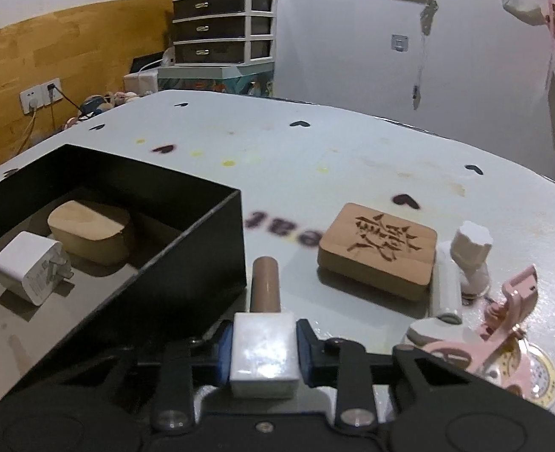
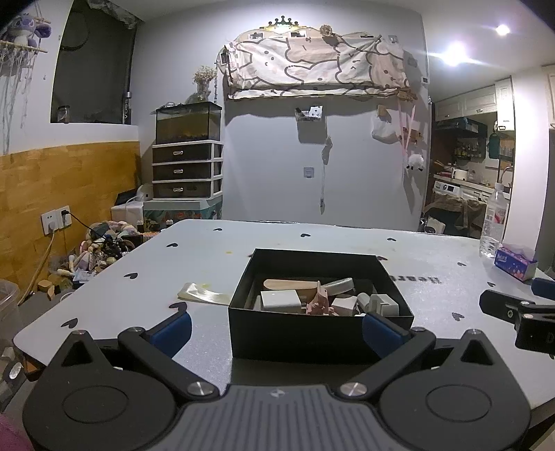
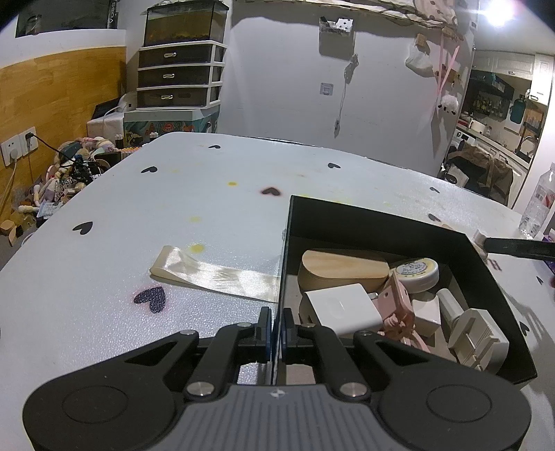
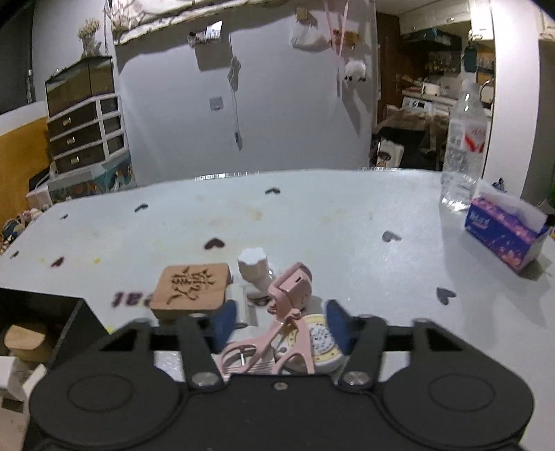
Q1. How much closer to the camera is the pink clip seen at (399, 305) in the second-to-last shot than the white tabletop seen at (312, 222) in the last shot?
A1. 6.9 inches

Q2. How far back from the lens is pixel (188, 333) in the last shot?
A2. 3.1 inches

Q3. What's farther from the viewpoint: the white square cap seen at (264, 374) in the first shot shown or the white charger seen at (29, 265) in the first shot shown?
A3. the white charger

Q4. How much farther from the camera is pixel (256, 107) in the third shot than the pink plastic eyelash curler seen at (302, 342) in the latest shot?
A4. 34.4 inches

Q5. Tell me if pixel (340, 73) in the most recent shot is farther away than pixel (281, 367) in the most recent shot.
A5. yes

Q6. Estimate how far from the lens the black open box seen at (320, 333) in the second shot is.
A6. 9.9 inches

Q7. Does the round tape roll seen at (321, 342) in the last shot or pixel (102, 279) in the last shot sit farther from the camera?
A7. pixel (102, 279) in the last shot

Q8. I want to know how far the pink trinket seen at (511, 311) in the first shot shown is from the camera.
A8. 5.3 inches

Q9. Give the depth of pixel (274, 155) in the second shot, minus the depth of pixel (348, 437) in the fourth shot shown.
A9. 49.9 inches

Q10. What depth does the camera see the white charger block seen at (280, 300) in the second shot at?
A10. 13.5 inches

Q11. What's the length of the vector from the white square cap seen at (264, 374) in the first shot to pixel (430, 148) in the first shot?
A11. 16.1 inches

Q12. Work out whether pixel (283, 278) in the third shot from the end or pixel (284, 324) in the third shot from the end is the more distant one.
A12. pixel (283, 278) in the third shot from the end

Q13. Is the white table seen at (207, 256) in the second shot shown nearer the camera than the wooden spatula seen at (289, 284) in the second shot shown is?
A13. no

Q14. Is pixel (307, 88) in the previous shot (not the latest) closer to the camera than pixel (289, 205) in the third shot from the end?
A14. yes

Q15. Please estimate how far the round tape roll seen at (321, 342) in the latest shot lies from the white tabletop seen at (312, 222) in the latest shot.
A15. 8.1 inches

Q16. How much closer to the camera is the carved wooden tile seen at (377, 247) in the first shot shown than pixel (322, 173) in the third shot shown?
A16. 10.2 inches

